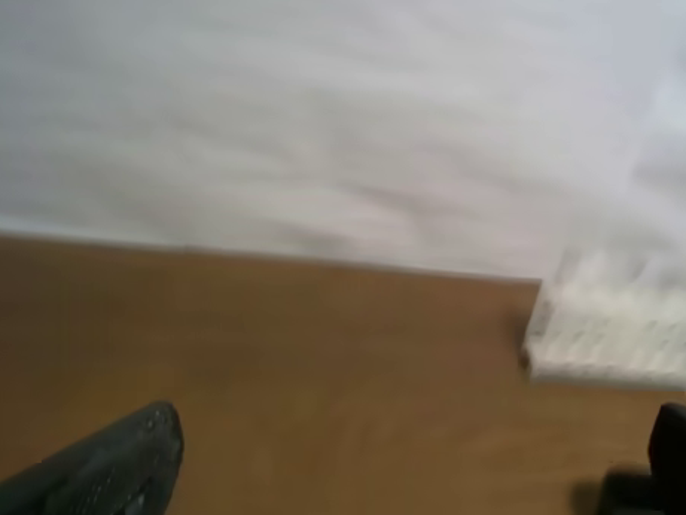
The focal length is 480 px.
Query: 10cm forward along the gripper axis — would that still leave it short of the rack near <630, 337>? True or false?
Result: True.
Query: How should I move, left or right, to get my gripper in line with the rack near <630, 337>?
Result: Right.
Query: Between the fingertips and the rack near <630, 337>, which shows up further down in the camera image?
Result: The fingertips.
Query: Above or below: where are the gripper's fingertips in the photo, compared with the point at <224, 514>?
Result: Above.
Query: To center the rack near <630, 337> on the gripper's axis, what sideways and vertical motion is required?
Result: 19.3cm right, then 20.9cm down.
